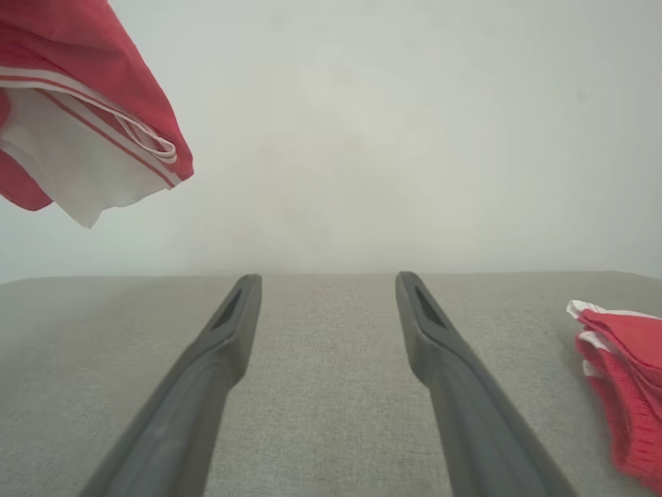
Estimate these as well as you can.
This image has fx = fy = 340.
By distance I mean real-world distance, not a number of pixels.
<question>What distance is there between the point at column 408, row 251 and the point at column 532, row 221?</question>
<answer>I'd say 20.4 cm.</answer>
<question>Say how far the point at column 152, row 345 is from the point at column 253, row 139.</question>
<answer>Around 35.8 cm.</answer>
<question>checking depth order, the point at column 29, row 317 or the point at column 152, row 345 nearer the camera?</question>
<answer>Going with the point at column 152, row 345.</answer>
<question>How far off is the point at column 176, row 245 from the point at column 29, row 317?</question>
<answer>Approximately 27.1 cm.</answer>
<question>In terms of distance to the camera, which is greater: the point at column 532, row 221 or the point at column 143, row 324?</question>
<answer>The point at column 532, row 221 is the farther one.</answer>
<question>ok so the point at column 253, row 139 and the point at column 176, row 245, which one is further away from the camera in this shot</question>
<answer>The point at column 176, row 245 lies farther out.</answer>
